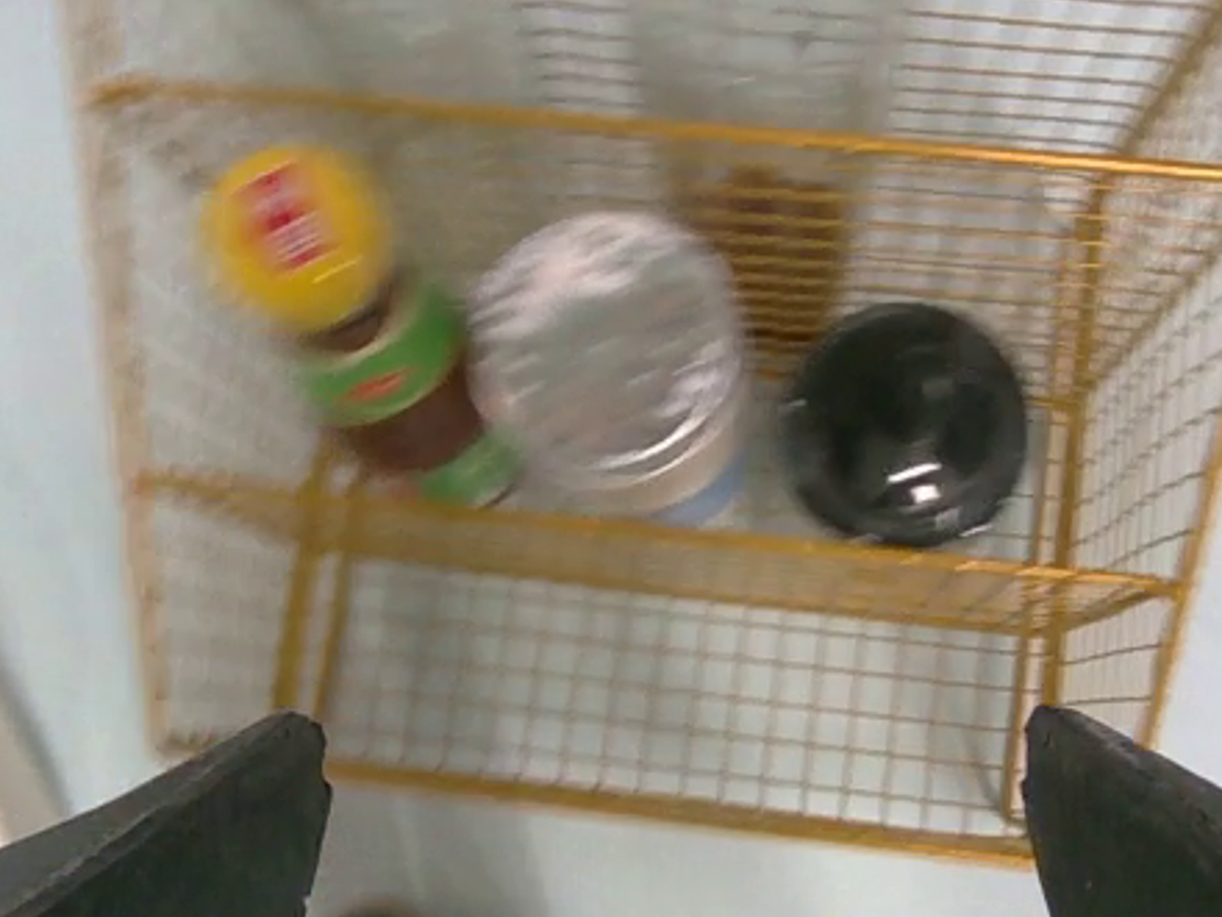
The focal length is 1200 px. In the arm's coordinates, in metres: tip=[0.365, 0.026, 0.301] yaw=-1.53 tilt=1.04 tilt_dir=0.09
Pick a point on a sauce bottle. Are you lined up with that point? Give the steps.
Sauce bottle: pixel (301, 234)
Going straight down, the gripper lands at: (745, 765)
Error right in the image ≈ -0.073 m
Error up in the image ≈ 0.094 m
Image right, in the arm's axes = (cos(yaw), sin(yaw)) = (cos(-1.53), sin(-1.53)) = (0.041, -0.999)
Image up, in the arm's axes = (-sin(yaw), cos(yaw)) = (0.999, 0.041)
Move = error right × image right + error up × image up = -0.073 × (0.041, -0.999) + 0.094 × (0.999, 0.041) = (0.091, 0.077) m
New position = tip + move = (0.365, 0.026) + (0.091, 0.077) = (0.456, 0.103) m
Distance to move = √(0.091² + 0.077²) = 0.119 m
Lined up (within 0.02 m)? 0.119 ≥ 0.02, so no
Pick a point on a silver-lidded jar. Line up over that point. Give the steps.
Silver-lidded jar: pixel (604, 309)
Going straight down, the gripper lands at: (745, 765)
Error right in the image ≈ -0.023 m
Error up in the image ≈ 0.094 m
Image right, in the arm's axes = (cos(yaw), sin(yaw)) = (cos(-1.53), sin(-1.53)) = (0.041, -0.999)
Image up, in the arm's axes = (-sin(yaw), cos(yaw)) = (0.999, 0.041)
Move = error right × image right + error up × image up = -0.023 × (0.041, -0.999) + 0.094 × (0.999, 0.041) = (0.093, 0.027) m
New position = tip + move = (0.365, 0.026) + (0.093, 0.027) = (0.458, 0.053) m
Distance to move = √(0.093² + 0.027²) = 0.097 m
Lined up before moving (within 0.02 m)? 0.097 ≥ 0.02, so no
